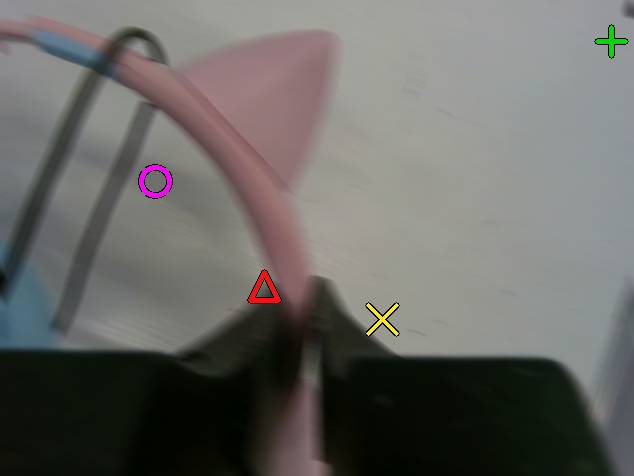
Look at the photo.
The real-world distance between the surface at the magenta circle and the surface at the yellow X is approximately 184 millimeters.
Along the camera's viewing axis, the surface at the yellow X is 287 millimeters out.
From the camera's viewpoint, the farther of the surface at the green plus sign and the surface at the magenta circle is the surface at the green plus sign.
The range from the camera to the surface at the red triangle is 263 millimeters.
